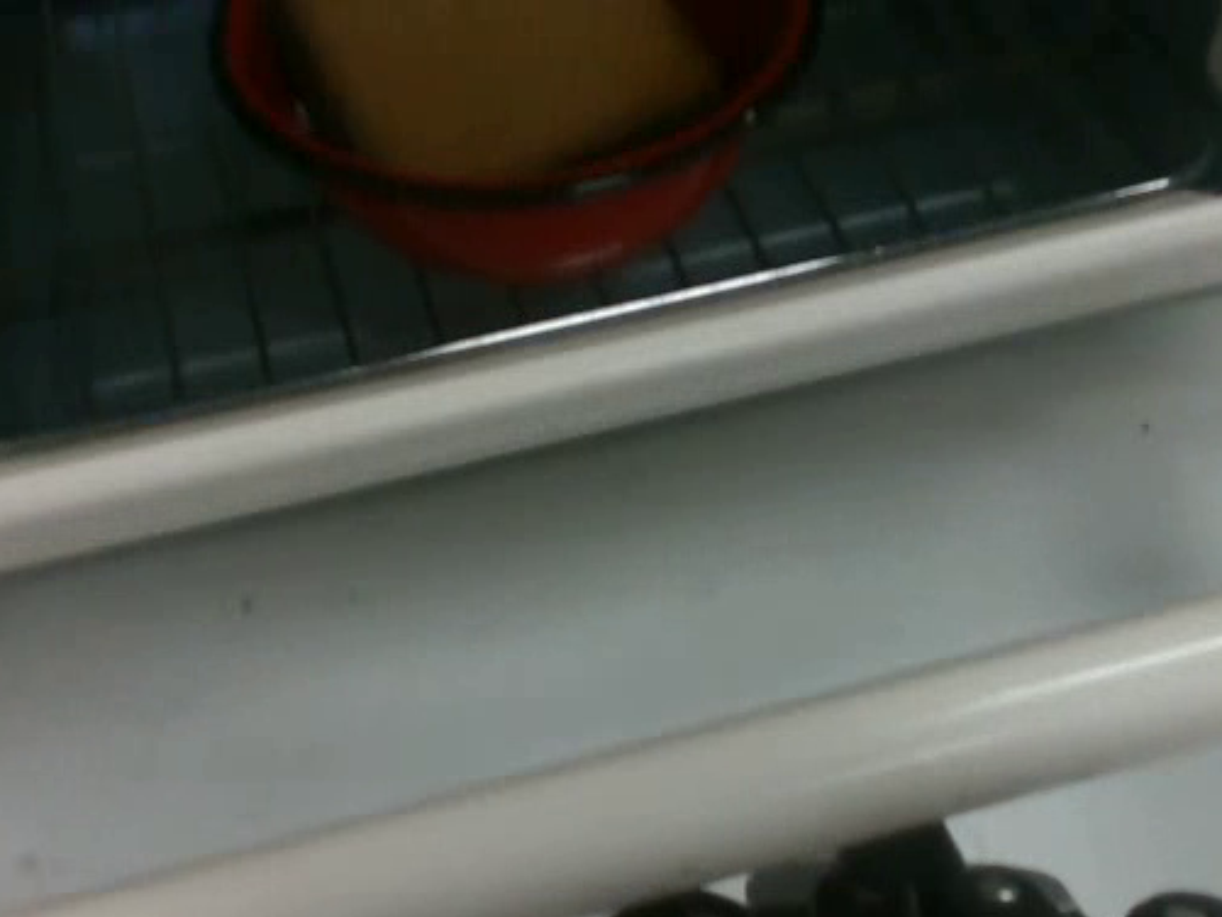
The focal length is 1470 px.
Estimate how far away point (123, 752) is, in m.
0.383
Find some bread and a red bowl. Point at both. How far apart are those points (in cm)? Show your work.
Bread: at (452, 86), depth: about 37.5 cm
Red bowl: at (576, 220), depth: about 34.8 cm
Difference across the image: about 5.2 cm
Depth difference = 37.5 - 34.8 = 2.7 cm
Straight-line distance = sqrt(difference across the image^2 + depth difference^2) = sqrt(5.2^2 + 2.7^2) = 5.9 cm
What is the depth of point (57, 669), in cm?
40.0
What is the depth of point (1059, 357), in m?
0.451
